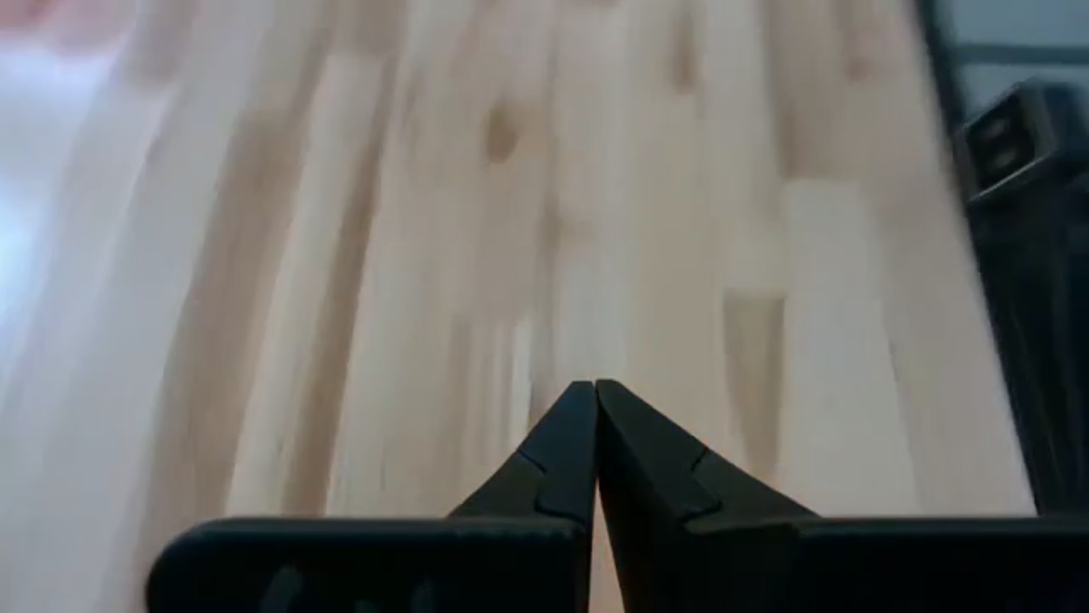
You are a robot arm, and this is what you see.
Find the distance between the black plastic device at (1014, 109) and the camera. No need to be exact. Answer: around 266mm
